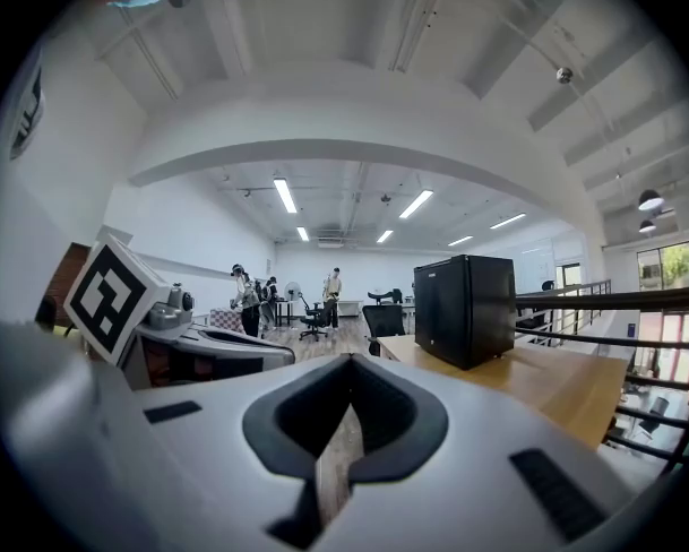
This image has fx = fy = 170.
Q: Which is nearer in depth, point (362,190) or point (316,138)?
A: point (316,138)
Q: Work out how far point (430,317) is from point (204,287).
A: about 3.87 m
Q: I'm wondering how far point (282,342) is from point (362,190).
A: about 3.92 m
